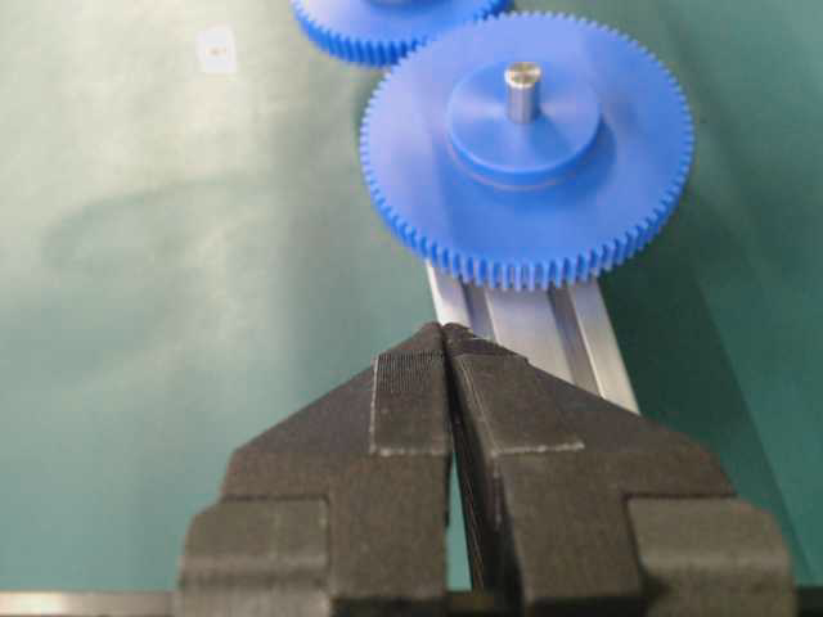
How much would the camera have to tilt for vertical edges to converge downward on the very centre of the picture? 30 degrees
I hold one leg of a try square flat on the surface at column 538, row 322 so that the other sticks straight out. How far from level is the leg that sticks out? 88 degrees
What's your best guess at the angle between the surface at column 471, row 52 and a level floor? 2 degrees
